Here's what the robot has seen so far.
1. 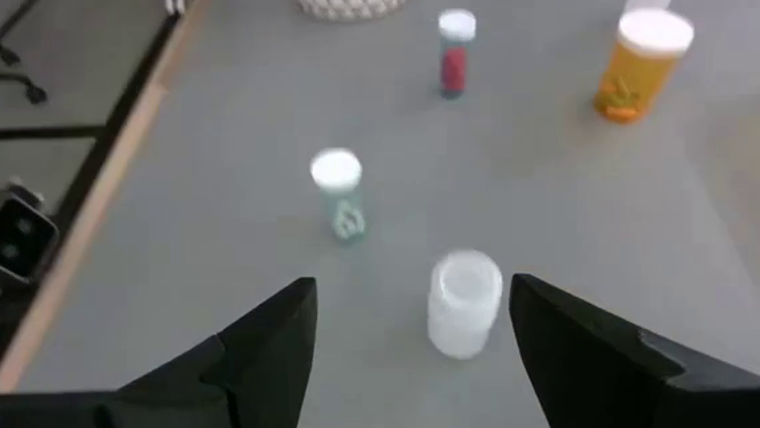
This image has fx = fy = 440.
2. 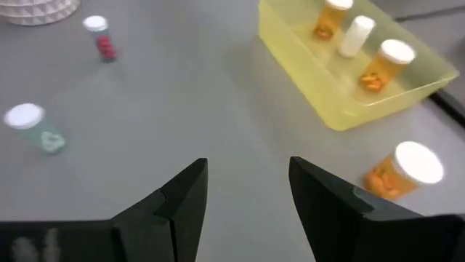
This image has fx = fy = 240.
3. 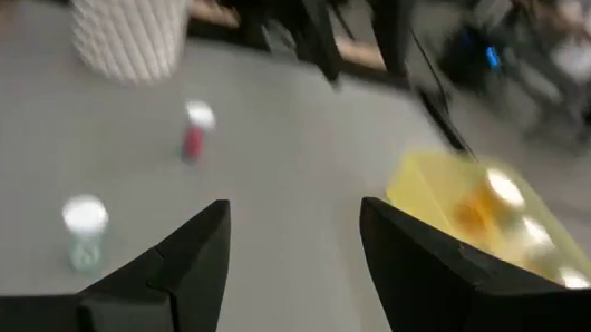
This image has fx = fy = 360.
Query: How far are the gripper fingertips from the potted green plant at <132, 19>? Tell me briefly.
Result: 36.4 centimetres.
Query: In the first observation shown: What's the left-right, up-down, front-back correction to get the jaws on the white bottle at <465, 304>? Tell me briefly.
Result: Move 2.5 centimetres to the right, 4.0 centimetres down and 6.4 centimetres forward.
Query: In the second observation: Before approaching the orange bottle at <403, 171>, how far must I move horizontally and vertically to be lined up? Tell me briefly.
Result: Slide 15.4 centimetres to the right and 6.0 centimetres down.
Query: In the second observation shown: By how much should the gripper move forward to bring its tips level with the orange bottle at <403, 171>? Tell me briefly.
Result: About 9.9 centimetres.
